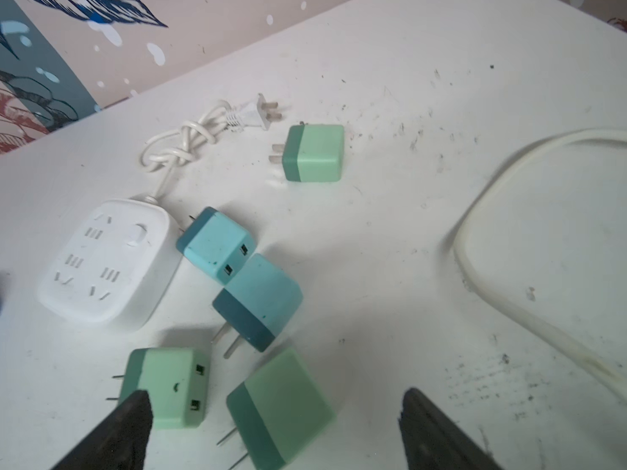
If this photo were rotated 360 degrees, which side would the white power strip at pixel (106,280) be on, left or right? left
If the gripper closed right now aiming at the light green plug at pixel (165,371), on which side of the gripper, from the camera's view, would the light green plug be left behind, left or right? left
